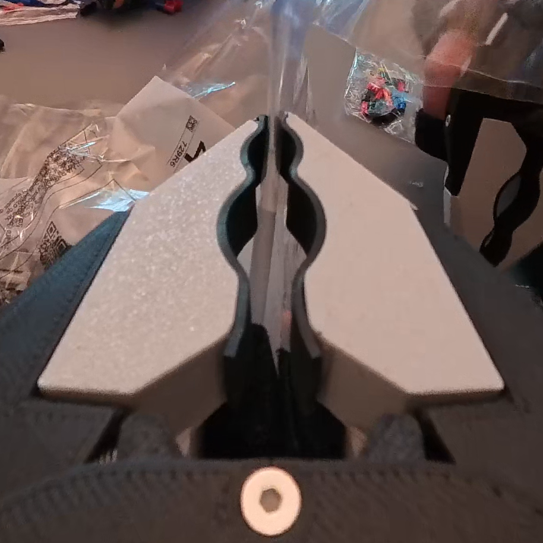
The real-world distance between pixel (128, 363) and pixel (494, 133) is approximately 204 mm.
Pixel (0, 224) is at a depth of 229 mm.
Of the pair pixel (300, 129) and pixel (494, 133), the one farther out is pixel (494, 133).
The distance between the lens and pixel (128, 363) is 71 mm.
From where the picture was taken, pixel (72, 100) is about 290 mm away.
The estimated depth of pixel (460, 505) from the camera is 55 mm.
